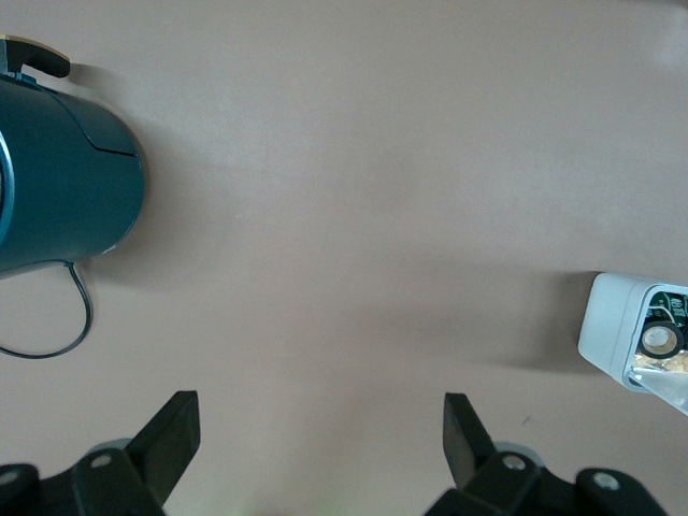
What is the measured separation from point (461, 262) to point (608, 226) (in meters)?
0.236

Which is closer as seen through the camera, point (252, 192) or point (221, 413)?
point (252, 192)

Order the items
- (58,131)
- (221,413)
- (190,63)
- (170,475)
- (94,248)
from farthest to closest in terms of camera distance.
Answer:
(221,413), (190,63), (94,248), (58,131), (170,475)

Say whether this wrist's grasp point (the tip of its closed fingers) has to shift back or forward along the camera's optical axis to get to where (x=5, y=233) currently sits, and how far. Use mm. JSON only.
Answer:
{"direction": "forward", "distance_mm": 200}

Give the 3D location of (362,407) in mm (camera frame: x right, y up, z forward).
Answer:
(25, -236, 676)

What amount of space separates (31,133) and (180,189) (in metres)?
0.231

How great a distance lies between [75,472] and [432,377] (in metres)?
0.623

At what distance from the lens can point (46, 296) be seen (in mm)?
630

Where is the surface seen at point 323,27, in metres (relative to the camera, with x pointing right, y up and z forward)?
(-0.034, 0.331, 0.582)

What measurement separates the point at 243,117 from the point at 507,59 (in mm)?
391

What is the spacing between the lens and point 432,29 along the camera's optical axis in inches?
23.11

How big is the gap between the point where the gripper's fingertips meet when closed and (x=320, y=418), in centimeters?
54.8

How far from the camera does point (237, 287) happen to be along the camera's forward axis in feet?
2.094

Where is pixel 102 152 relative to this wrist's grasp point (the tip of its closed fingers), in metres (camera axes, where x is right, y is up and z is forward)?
(-0.284, 0.195, 0.333)

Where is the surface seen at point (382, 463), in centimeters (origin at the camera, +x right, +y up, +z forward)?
(5.8, -33.6, 69.3)

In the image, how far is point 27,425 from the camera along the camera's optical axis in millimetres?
665

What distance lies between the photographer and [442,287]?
647mm

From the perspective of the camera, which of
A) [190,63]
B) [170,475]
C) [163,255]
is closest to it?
[170,475]

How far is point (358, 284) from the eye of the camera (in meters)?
0.643

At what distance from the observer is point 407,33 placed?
58.7 cm

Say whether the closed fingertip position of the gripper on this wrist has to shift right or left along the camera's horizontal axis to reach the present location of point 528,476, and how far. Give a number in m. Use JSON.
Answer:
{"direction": "right", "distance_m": 0.054}

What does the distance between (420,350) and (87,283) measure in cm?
52.5

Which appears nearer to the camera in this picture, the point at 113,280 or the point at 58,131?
the point at 58,131

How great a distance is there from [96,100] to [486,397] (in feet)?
2.443

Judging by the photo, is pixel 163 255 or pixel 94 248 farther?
pixel 163 255

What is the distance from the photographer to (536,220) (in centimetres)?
63.6

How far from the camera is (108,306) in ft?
2.090
